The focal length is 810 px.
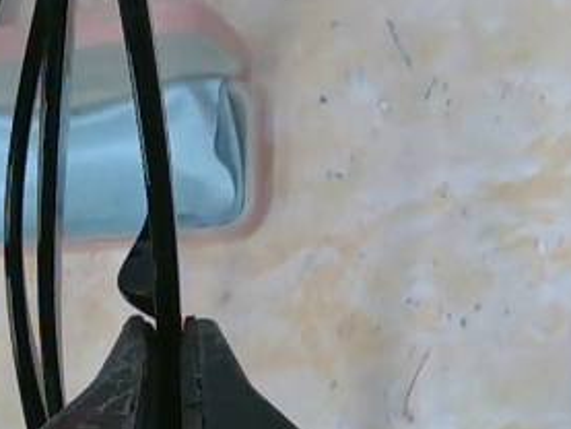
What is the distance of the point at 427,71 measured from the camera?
13.36 inches

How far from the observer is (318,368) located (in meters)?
0.320

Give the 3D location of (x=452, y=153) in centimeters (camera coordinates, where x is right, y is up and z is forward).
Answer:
(6.5, 2.4, 32.7)

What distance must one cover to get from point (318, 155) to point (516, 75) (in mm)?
84

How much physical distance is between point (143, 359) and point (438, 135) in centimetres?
23.6

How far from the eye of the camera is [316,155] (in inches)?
13.49

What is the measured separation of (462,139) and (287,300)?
0.094m

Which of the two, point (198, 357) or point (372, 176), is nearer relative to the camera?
point (198, 357)

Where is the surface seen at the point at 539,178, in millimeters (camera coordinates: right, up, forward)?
(95, 14, 316)

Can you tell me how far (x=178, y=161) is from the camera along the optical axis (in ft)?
1.150

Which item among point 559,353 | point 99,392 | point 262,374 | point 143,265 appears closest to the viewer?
point 99,392

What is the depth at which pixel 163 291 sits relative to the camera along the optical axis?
0.127 meters

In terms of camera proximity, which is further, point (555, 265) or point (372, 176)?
point (372, 176)

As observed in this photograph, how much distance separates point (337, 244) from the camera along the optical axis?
33.1cm

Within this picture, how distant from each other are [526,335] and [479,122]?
0.277 ft

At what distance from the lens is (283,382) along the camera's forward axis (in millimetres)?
322

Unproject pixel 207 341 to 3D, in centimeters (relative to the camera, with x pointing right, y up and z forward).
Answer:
(-1.2, -2.0, 12.6)

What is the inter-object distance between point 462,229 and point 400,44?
84 mm

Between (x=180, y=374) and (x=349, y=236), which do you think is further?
(x=349, y=236)

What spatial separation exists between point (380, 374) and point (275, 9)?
16.7 cm

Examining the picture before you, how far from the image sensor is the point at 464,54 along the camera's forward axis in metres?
0.337

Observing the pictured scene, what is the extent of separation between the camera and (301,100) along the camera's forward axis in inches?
13.83

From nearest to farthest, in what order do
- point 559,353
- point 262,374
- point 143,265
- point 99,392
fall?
point 99,392 → point 143,265 → point 559,353 → point 262,374
